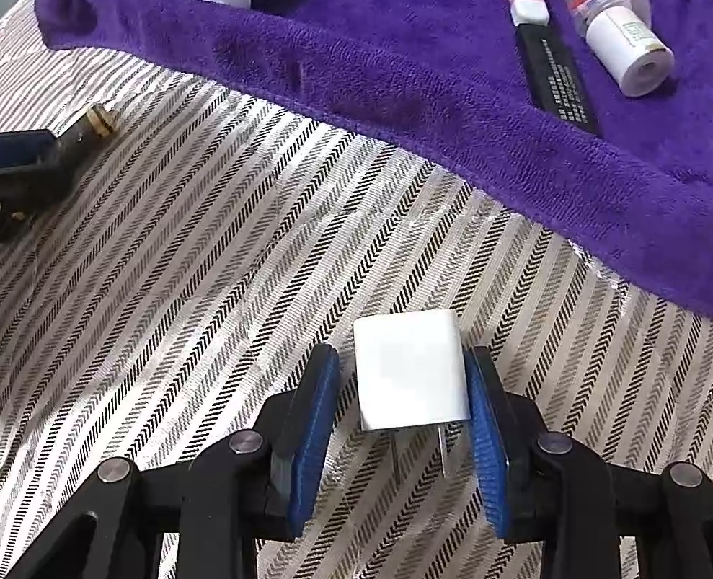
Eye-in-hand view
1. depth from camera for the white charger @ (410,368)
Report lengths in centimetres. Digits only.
10.5
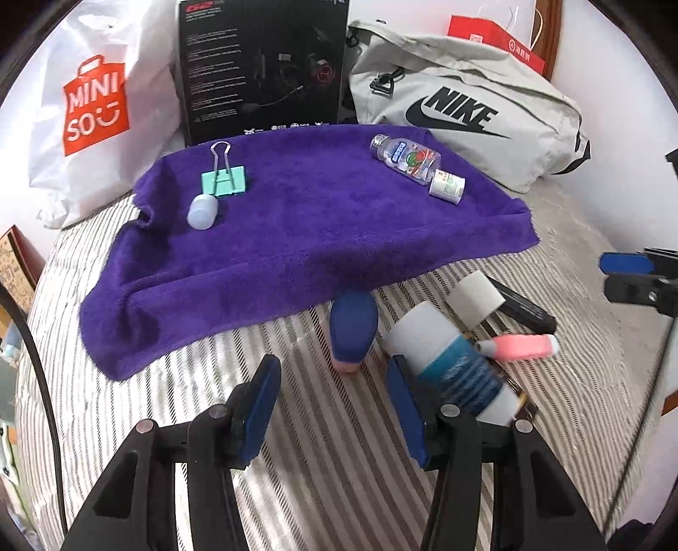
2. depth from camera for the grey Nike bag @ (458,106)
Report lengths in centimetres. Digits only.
24.4
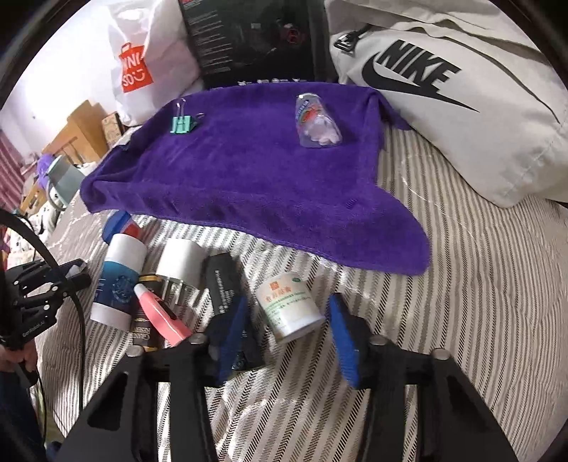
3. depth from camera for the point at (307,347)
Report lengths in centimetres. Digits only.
11.6
